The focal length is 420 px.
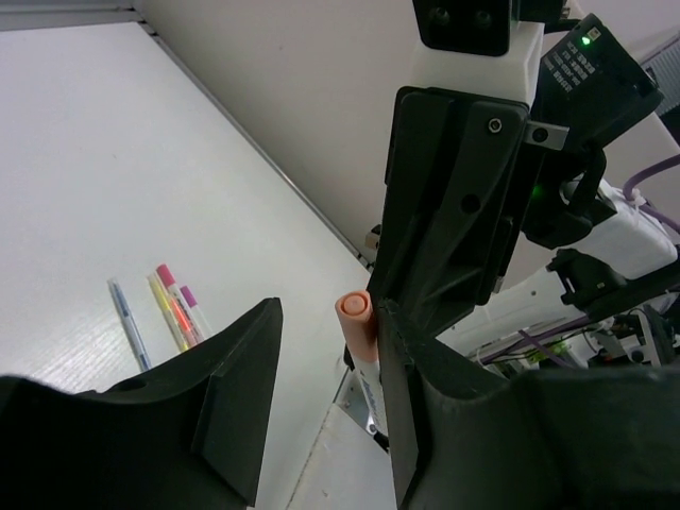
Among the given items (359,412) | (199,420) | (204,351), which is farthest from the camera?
(359,412)

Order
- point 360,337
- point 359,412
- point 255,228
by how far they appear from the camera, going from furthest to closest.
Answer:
1. point 255,228
2. point 359,412
3. point 360,337

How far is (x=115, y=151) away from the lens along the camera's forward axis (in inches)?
23.23

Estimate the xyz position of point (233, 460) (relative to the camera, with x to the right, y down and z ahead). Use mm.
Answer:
(-24, 45, 91)

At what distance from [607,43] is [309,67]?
0.661 m

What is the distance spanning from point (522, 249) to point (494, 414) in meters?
0.875

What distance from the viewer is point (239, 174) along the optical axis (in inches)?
29.75

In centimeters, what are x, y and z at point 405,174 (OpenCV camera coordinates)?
(2.8, -3.6, 18.8)

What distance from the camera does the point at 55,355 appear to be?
1.370ft

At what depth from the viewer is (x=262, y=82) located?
33.01 inches

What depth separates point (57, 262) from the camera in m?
0.462

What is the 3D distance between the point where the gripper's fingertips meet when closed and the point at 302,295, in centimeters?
56.8

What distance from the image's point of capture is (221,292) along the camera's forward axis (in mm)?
598

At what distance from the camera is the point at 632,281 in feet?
1.480

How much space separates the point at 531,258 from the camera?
848mm

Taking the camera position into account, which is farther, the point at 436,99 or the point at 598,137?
the point at 598,137

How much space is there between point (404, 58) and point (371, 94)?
8.6 centimetres

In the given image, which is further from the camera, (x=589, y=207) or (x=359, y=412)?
(x=359, y=412)

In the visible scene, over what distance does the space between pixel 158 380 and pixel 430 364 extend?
0.053m

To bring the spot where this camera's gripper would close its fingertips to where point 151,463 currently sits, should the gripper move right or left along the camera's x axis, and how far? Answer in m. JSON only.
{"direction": "left", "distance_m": 0.020}

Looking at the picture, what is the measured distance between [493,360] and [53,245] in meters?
0.856

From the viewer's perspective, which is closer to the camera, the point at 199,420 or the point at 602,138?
the point at 199,420

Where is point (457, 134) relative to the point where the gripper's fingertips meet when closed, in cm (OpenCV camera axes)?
(5.7, -7.3, 3.7)

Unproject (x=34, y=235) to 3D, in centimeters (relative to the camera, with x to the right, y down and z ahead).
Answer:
(-34.5, -2.2, 46.0)

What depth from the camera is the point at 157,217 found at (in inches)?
23.07

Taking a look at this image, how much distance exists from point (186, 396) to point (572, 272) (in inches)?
20.57

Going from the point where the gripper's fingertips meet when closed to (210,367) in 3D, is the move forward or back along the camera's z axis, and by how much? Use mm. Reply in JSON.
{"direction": "back", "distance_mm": 64}
